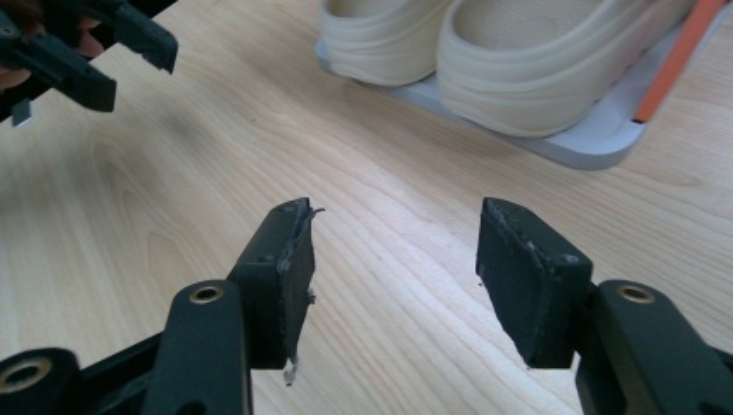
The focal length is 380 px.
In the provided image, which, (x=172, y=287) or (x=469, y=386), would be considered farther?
(x=172, y=287)

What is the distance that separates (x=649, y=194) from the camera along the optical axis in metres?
0.18

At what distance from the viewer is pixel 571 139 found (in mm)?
196

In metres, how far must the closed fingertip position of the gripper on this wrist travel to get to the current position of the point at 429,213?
0.10

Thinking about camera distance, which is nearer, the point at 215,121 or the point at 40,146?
the point at 215,121

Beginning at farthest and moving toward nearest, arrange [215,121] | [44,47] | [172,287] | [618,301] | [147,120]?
[147,120] → [215,121] → [172,287] → [44,47] → [618,301]

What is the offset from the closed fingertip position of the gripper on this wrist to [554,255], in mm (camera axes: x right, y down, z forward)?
(27, 3, -40)

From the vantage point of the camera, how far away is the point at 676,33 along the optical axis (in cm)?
21.9

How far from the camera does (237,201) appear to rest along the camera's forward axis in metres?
0.26

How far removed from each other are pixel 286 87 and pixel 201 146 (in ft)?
0.27

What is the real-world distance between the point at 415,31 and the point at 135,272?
23.5 centimetres

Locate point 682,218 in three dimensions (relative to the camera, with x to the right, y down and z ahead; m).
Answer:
(0.146, 0.005, 0.173)

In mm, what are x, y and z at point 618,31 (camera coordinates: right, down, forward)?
(118, -82, 175)

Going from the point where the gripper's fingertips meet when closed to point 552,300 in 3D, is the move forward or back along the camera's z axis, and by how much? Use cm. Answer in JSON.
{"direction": "back", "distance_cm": 4.1}

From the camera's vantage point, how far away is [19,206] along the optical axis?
0.32 m

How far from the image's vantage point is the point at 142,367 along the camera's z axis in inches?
2.54

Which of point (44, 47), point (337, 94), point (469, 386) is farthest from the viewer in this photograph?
point (337, 94)

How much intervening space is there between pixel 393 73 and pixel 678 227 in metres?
0.17

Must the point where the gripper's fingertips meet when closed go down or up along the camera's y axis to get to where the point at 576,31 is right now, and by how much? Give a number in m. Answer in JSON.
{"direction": "up", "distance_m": 0.084}

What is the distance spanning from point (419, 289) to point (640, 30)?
171 millimetres

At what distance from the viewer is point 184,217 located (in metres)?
0.26

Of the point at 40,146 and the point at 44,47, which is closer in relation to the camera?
the point at 44,47

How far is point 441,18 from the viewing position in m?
0.23

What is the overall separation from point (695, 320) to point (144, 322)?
0.28 m

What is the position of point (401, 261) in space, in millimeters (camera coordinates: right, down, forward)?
(19, 29, 199)

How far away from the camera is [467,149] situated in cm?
22.7

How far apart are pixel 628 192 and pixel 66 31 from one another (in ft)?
1.12
